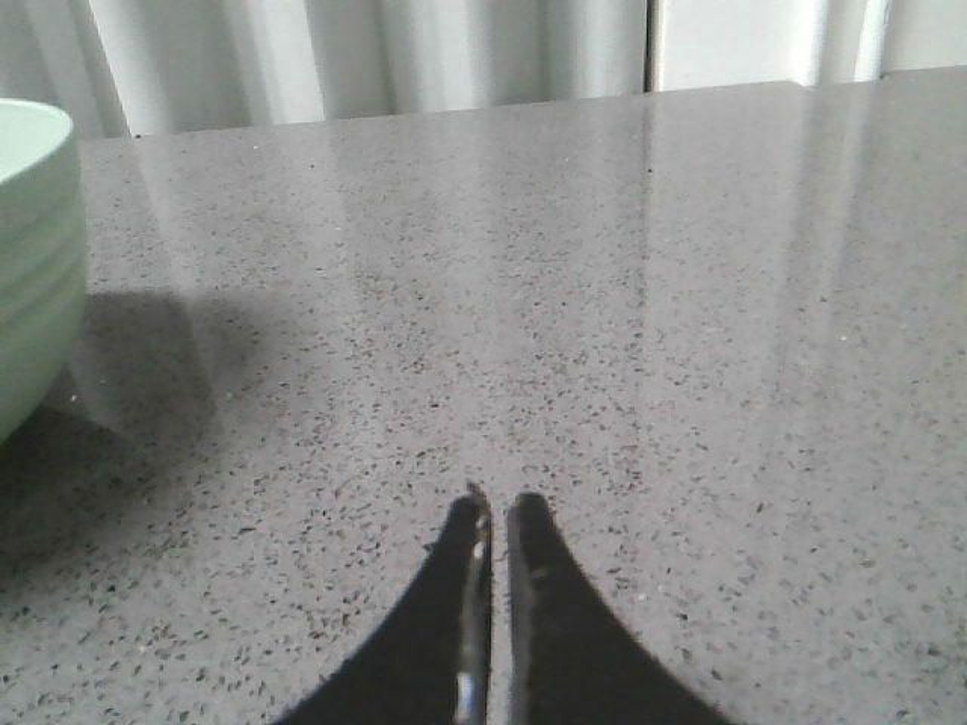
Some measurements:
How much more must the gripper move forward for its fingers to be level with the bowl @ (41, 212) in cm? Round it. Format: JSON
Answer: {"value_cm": 10}
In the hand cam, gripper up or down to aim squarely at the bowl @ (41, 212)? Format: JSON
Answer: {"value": "up"}
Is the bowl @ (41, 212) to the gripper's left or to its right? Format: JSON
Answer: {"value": "left"}
